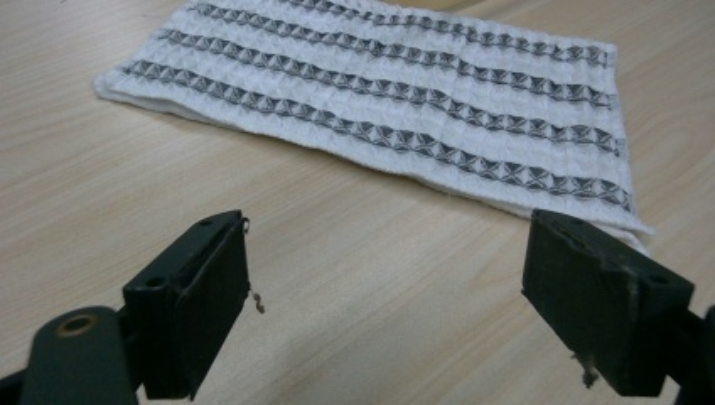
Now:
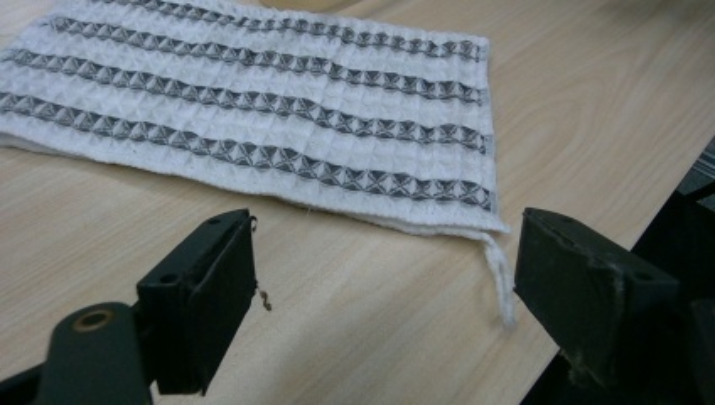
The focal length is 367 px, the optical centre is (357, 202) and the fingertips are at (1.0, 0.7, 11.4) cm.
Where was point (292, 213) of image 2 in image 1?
[429, 195]
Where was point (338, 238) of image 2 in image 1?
[474, 223]
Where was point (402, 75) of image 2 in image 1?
[529, 75]
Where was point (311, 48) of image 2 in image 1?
[436, 43]
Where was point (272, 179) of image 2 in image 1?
[412, 161]
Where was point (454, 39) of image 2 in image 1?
[579, 44]
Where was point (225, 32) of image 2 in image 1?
[352, 25]
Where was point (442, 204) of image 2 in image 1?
[582, 200]
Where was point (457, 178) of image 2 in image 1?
[596, 176]
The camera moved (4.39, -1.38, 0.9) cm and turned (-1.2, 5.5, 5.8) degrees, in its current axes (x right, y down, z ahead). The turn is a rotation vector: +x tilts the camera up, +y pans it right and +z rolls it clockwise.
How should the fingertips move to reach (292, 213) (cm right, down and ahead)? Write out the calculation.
In image 1: (429, 195)
Lens distortion: small
With the camera's turn undone = (429, 195) rotated by (1.2, -5.5, -5.8) degrees = (392, 182)
Disparity in x = 392 - 292 = 100 px
Pixels from centre = 392 - 357 = 35 px
Depth = (focal length × move right - pixels from centre × move ahead) / disparity = (367 × 4.39 - 35 × 0.9) / 100 = (1611.13 - 31.5) / 100 = 1579.63 / 100 = 15.8 cm
Right of the camera = (x - centre x) × depth / focal length = (292 - 357) × 15.8 / 367 = -2.8 cm
Down from the camera = (y - centre y) × depth / focal length = (213 - 202) × 15.8 / 367 = 0.5 cm
From the fingertips = (right, down, depth) - fingertips = (-2.8, 0.5, 15.8) - (1.0, 0.7, 11.4) = (-3.8, -0.2, 4.4) cm
Is that point where the fingertips would close? no
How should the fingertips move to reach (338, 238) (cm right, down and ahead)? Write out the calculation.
In image 1: (474, 223)
Lens distortion: small
With the camera's turn undone = (474, 223) rotated by (1.2, -5.5, -5.8) degrees = (437, 205)
Disparity in x = 437 - 338 = 99 px
Pixels from centre = 437 - 357 = 80 px
Depth = (focal length × move right - pixels from centre × move ahead) / disparity = (367 × 4.39 - 80 × 0.9) / 99 = (1611.13 - 72) / 99 = 1539.13 / 99 = 15.5 cm
Right of the camera = (x - centre x) × depth / focal length = (338 - 357) × 15.5 / 367 = -0.8 cm
Down from the camera = (y - centre y) × depth / focal length = (238 - 202) × 15.5 / 367 = 1.5 cm
From the fingertips = (right, down, depth) - fingertips = (-0.8, 1.5, 15.5) - (1.0, 0.7, 11.4) = (-1.8, 0.8, 4.1) cm
Is that point where the fingertips would close? no
